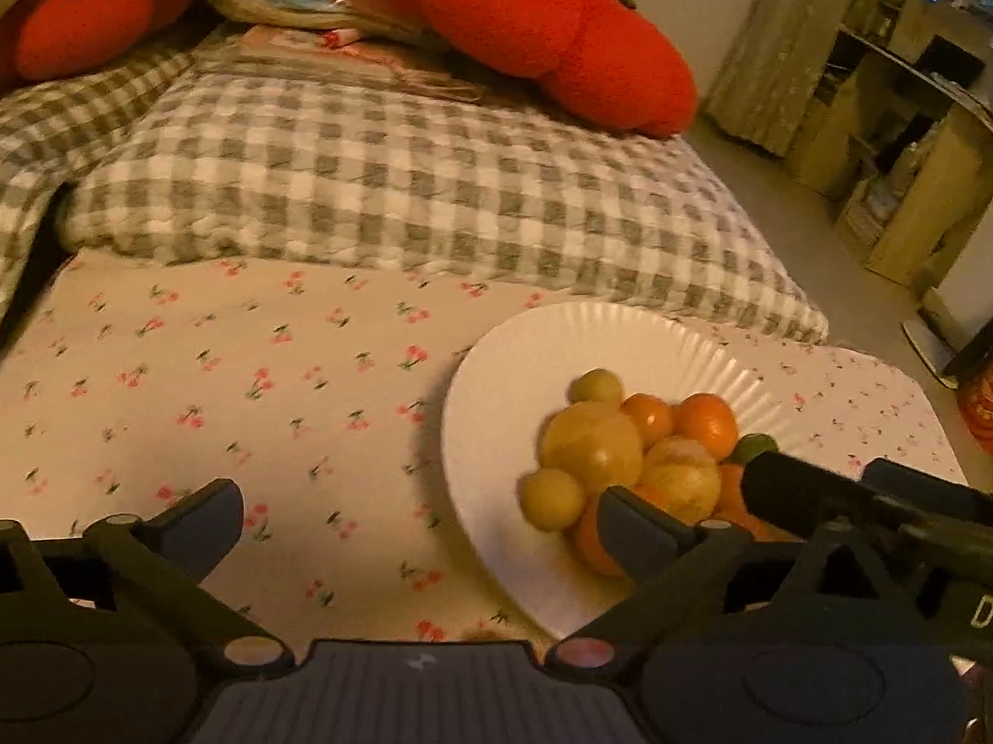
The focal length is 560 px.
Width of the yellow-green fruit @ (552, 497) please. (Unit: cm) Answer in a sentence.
To fit around the yellow-green fruit @ (552, 497), the fingers should spread 2.6 centimeters.
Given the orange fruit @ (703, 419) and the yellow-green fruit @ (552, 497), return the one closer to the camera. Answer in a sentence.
From the camera's viewpoint, the closer of the orange fruit @ (703, 419) and the yellow-green fruit @ (552, 497) is the yellow-green fruit.
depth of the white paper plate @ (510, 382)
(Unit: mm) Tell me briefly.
The depth of the white paper plate @ (510, 382) is 270 millimeters.
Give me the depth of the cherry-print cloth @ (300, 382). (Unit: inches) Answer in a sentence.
The range from the camera to the cherry-print cloth @ (300, 382) is 11.3 inches.
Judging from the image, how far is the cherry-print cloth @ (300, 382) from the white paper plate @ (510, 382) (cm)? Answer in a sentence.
The 3D distance between the cherry-print cloth @ (300, 382) and the white paper plate @ (510, 382) comes to 10.7 centimeters.
